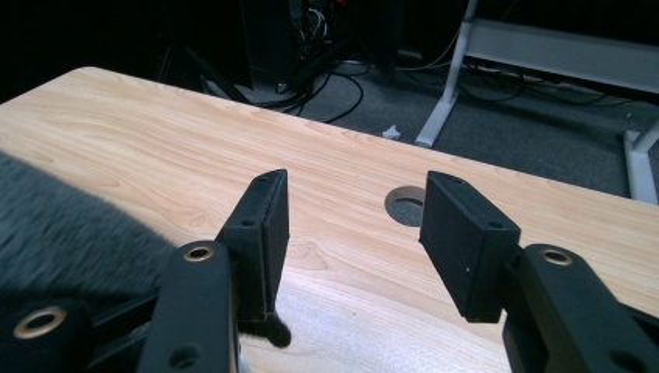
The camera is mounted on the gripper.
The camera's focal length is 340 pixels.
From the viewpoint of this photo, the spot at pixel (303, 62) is 164.9 centimetres away.
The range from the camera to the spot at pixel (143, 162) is 35.9 centimetres.
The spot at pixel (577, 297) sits 5.5 centimetres from the camera.
